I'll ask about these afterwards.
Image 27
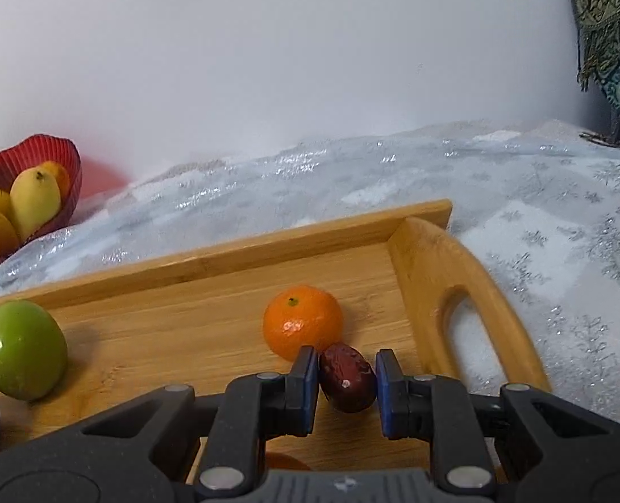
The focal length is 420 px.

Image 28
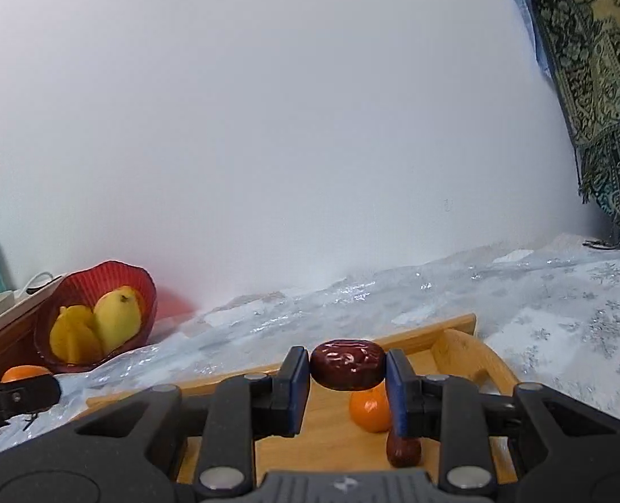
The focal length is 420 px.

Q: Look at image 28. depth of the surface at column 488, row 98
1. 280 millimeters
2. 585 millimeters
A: 2
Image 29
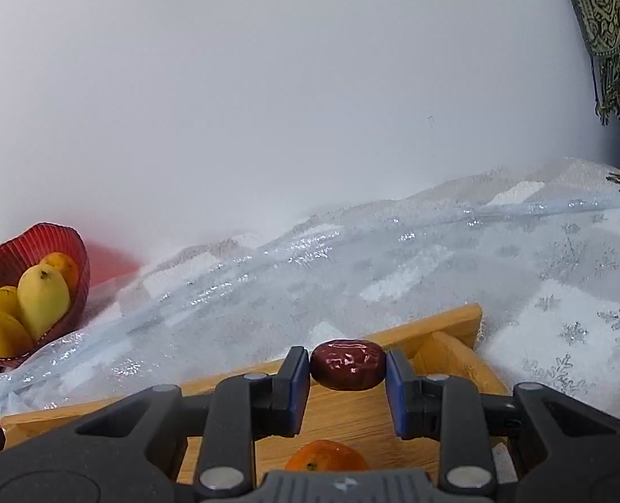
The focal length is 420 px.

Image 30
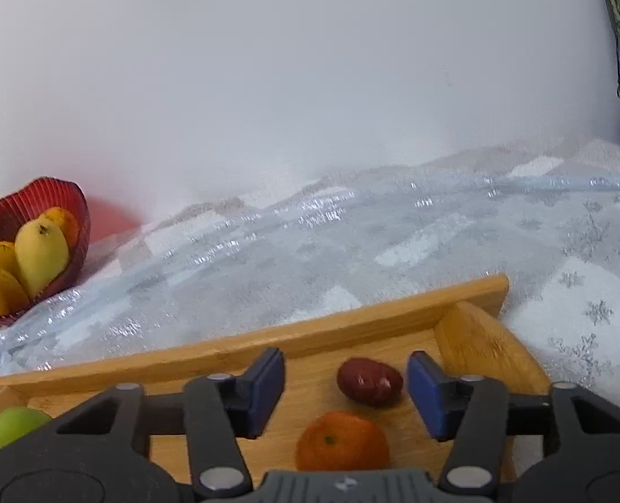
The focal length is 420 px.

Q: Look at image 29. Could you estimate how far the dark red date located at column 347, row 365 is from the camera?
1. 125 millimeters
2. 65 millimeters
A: 1
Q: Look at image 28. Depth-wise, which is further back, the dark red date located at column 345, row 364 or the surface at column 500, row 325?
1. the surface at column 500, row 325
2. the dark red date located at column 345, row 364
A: 1
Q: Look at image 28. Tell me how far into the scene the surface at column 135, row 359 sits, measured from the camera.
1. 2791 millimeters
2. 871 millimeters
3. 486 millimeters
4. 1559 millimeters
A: 3
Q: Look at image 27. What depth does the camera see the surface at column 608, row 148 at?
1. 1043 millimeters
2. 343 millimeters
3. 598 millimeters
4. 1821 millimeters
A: 2
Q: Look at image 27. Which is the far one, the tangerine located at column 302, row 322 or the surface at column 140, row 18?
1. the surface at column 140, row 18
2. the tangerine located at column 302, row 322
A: 1
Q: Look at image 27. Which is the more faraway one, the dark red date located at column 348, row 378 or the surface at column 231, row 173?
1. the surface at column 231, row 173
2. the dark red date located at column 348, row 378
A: 1
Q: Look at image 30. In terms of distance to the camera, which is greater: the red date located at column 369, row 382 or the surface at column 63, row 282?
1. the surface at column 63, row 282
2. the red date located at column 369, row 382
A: 1
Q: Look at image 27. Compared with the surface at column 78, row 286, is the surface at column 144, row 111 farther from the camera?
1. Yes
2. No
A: 1
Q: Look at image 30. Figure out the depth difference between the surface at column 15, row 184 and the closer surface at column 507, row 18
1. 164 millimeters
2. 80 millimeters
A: 1
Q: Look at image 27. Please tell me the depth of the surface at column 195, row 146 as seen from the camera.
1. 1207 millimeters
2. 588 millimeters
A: 2
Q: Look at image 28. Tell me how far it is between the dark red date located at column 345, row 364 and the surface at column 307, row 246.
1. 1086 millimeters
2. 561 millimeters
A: 2
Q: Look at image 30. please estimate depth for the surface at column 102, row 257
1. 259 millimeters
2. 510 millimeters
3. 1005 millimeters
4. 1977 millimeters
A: 2
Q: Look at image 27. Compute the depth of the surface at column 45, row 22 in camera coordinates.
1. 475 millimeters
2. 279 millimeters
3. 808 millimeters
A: 1
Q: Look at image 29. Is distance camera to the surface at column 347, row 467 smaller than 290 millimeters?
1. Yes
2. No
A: 1
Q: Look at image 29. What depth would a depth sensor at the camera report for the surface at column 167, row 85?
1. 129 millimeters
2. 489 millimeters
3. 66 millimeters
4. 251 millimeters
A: 2
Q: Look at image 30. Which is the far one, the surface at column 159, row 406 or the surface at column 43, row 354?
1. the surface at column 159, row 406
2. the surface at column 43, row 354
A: 2
